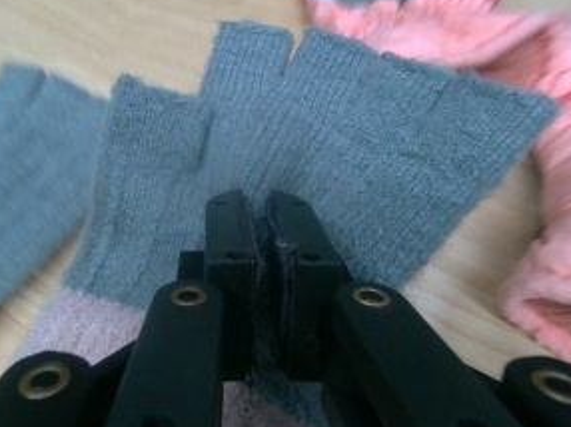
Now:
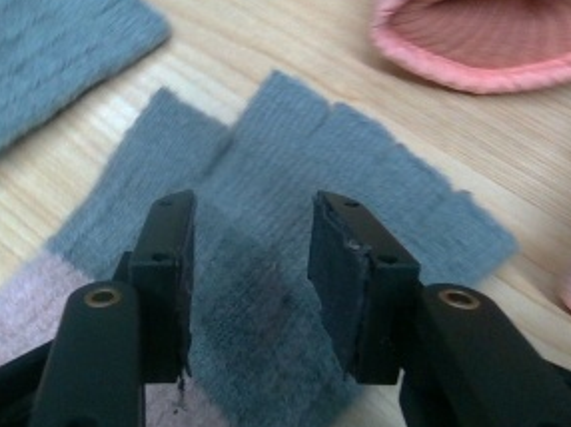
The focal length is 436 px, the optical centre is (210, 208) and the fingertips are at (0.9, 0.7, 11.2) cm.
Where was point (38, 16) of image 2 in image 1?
[51, 145]
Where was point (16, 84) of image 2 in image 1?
[45, 208]
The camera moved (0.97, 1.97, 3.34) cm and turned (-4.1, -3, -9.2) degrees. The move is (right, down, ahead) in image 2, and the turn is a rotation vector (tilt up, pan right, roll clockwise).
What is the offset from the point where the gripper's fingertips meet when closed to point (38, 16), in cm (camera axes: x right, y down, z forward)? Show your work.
Match in image 1: (51, 145)
Lens distortion: small
Corrected for the turn = (51, 145) rotated by (4.1, 3, 9.2) degrees = (89, 91)
Disparity in y = 91 − 16 = 75 px
Pixels from centre = 91 − 208 = -117 px
Depth = (focal length × move down − pixels from centre × move ahead) / disparity = (436 × 1.97 − (-117) × 3.34) / 75 = (858.92 − (-390.78)) / 75 = 1249.7 / 75 = 16.7 cm
Right of the camera = (x − centre x) × depth / focal length = (38 − 210) × 16.7 / 436 = -6.6 cm
Down from the camera = (y − centre y) × depth / focal length = (16 − 208) × 16.7 / 436 = -7.4 cm
From the fingertips = (right, down, depth) − fingertips = (-6.6, -7.4, 16.7) − (0.9, 0.7, 11.2) = (-7.5, -8.1, 5.5) cm
Is that point where the fingertips would close? no
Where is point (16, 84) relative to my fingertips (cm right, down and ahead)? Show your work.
Match in image 1: (45, 208)
Lens distortion: small
Corrected for the turn = (45, 208) rotated by (4.1, 3, 9.2) degrees = (74, 153)
Disparity in y = 153 − 84 = 69 px
Pixels from centre = 153 − 208 = -55 px
Depth = (focal length × move down − pixels from centre × move ahead) / disparity = (436 × 1.97 − (-55) × 3.34) / 69 = (858.92 − (-183.7)) / 69 = 1042.62 / 69 = 15.1 cm
Right of the camera = (x − centre x) × depth / focal length = (16 − 210) × 15.1 / 436 = -6.7 cm
Down from the camera = (y − centre y) × depth / focal length = (84 − 208) × 15.1 / 436 = -4.3 cm
From the fingertips = (right, down, depth) − fingertips = (-6.7, -4.3, 15.1) − (0.9, 0.7, 11.2) = (-7.6, -5.0, 3.9) cm
Is that point where the fingertips would close? no
